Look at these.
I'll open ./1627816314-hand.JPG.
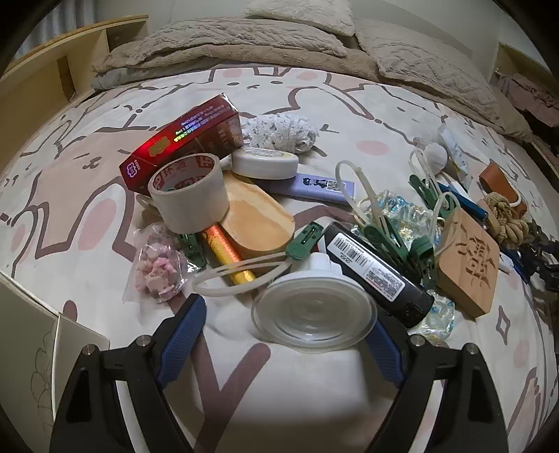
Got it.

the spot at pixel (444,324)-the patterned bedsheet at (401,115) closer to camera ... the spot at pixel (444,324)
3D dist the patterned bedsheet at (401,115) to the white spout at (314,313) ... 390 millimetres
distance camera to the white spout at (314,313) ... 94 millimetres
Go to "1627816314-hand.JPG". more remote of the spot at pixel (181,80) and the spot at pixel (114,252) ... the spot at pixel (181,80)
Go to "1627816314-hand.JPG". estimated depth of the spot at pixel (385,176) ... 179 millimetres
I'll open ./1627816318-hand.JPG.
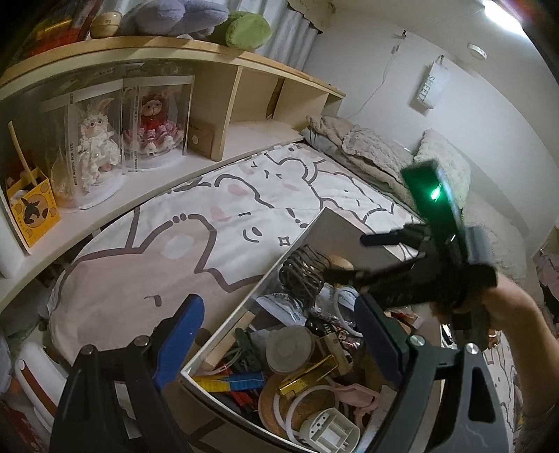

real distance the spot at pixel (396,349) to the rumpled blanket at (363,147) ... 937 millimetres
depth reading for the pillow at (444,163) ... 803 millimetres
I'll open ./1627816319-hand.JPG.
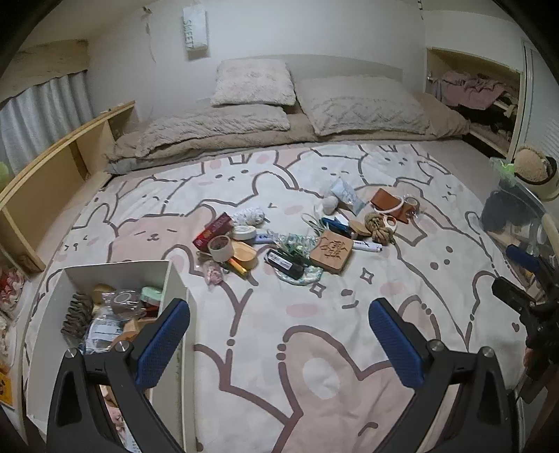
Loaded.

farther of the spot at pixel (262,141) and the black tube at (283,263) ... the spot at pixel (262,141)
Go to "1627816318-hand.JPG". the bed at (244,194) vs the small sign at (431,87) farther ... the small sign
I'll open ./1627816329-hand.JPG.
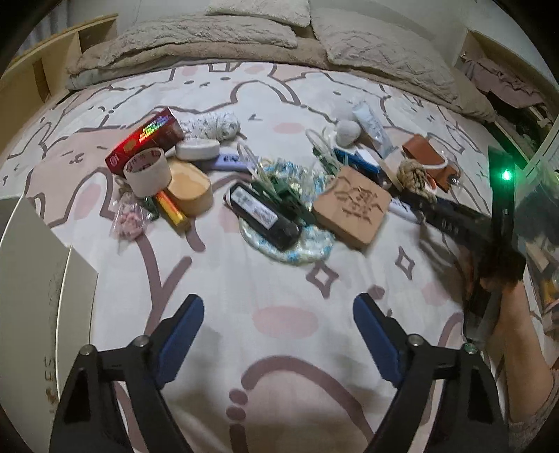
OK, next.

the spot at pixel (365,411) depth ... 115 millimetres
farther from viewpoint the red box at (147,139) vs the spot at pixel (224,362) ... the red box at (147,139)
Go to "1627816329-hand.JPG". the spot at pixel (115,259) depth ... 160 millimetres
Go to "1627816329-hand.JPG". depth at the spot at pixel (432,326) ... 155 millimetres
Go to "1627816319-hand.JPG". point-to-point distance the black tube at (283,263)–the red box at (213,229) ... 148 millimetres
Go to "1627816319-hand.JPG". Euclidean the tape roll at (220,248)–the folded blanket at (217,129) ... 606 millimetres
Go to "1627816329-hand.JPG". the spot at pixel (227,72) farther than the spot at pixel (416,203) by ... 181 millimetres
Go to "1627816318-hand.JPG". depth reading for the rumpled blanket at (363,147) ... 822 millimetres
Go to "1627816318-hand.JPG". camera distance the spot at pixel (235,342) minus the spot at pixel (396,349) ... 142 millimetres
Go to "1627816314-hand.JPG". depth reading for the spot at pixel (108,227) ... 143 millimetres
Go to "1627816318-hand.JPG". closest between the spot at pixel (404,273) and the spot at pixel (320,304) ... the spot at pixel (404,273)
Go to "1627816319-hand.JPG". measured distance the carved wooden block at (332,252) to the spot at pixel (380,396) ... 258 millimetres
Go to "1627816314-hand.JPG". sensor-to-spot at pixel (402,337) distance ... 72 millimetres
